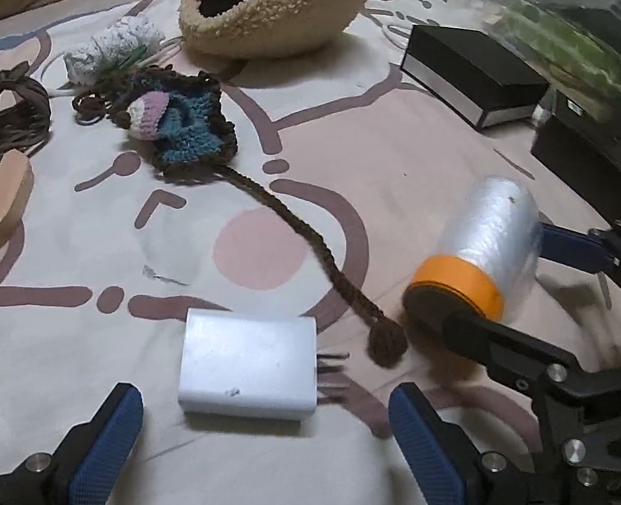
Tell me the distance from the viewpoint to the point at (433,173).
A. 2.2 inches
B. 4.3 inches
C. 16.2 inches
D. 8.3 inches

D.

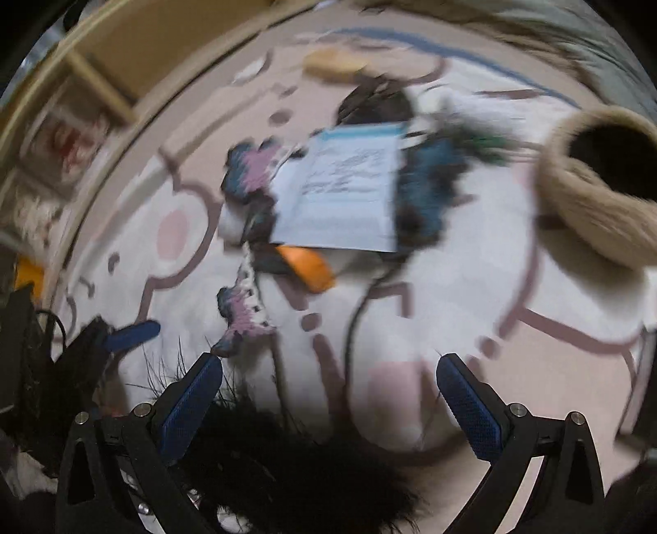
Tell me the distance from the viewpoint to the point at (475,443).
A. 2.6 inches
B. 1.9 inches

A.

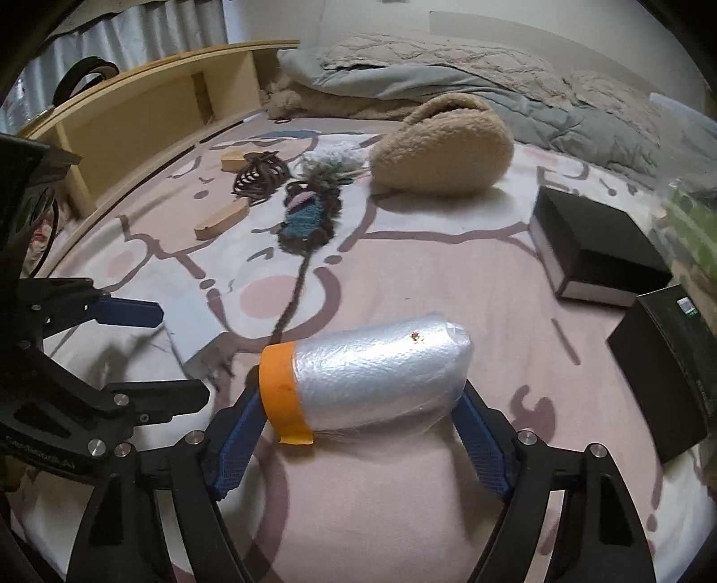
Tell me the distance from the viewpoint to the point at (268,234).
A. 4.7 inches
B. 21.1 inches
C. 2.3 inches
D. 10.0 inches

D.

